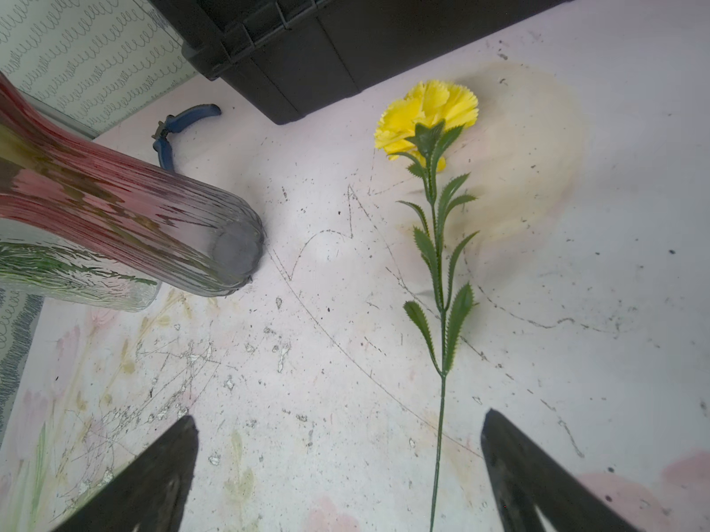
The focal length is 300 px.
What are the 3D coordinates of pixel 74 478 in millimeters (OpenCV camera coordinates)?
(-356, 251, 359)

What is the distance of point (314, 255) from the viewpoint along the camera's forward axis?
277 millimetres

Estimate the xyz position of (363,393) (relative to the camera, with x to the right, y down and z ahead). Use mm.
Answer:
(5, 89, 226)

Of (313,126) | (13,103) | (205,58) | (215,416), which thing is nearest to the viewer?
(13,103)

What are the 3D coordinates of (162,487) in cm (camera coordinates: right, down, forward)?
(-5.0, 5.4, 7.6)

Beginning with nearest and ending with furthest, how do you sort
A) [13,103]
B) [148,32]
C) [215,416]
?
[13,103] → [215,416] → [148,32]

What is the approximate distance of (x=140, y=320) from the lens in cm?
37.8

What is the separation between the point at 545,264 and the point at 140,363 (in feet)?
1.417

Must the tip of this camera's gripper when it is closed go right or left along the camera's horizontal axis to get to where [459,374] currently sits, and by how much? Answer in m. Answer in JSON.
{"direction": "right", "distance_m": 0.073}

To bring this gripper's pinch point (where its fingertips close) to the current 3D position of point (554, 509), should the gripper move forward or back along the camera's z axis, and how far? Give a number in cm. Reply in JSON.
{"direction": "back", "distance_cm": 2.7}

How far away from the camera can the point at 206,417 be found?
11.32 inches

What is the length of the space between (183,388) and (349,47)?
352 mm

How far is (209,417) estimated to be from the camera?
0.286 m

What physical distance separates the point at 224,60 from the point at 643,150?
302 mm

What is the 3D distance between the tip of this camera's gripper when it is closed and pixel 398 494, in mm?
142

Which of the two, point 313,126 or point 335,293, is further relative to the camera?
point 313,126

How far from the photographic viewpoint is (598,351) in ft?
0.573

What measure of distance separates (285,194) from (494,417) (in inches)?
10.77

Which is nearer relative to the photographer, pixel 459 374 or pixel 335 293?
pixel 459 374

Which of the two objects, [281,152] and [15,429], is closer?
[281,152]

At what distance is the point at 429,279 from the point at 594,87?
0.529 ft

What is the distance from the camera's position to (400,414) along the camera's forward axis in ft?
0.692

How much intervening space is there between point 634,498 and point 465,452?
76 millimetres

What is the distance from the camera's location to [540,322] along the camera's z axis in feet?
0.622

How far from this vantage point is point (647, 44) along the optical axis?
7.90 inches

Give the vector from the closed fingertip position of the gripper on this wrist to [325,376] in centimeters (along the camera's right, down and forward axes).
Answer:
(-1.9, 3.5, 14.7)

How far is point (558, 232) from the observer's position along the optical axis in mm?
197
